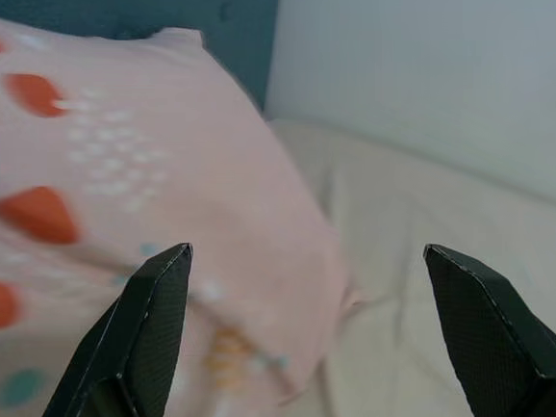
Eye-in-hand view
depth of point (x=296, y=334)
332 mm

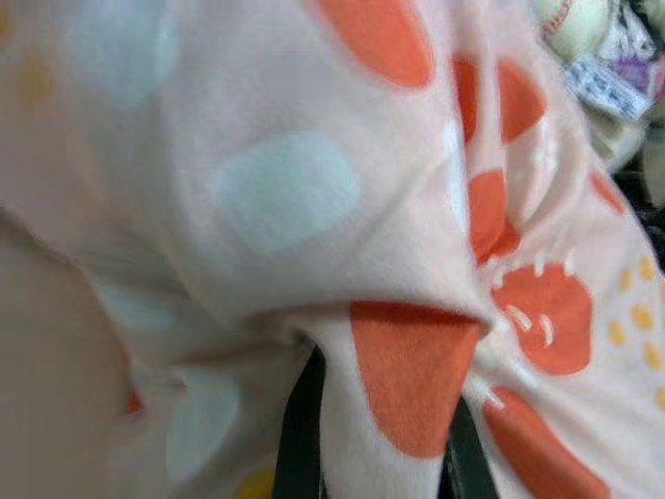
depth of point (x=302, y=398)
66 mm

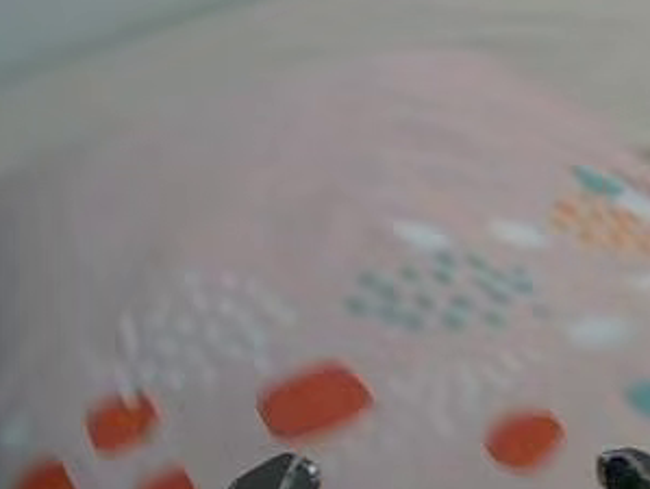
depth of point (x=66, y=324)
328 mm

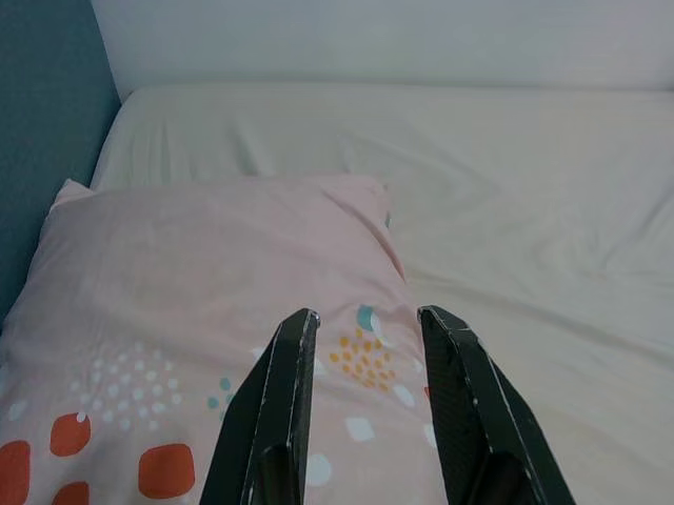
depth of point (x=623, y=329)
493 mm

